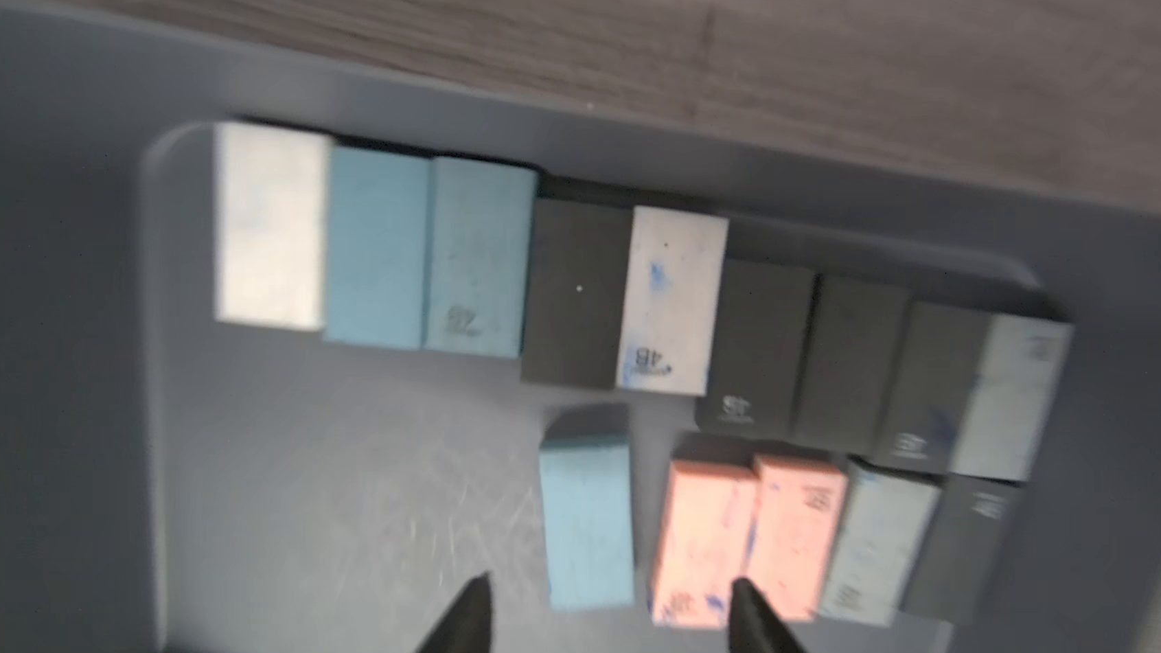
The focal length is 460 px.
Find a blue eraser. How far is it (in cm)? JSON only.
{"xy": [588, 527], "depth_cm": 12.7}
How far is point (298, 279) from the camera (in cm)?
11.6
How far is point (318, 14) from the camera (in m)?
0.117
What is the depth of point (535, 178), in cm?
11.6
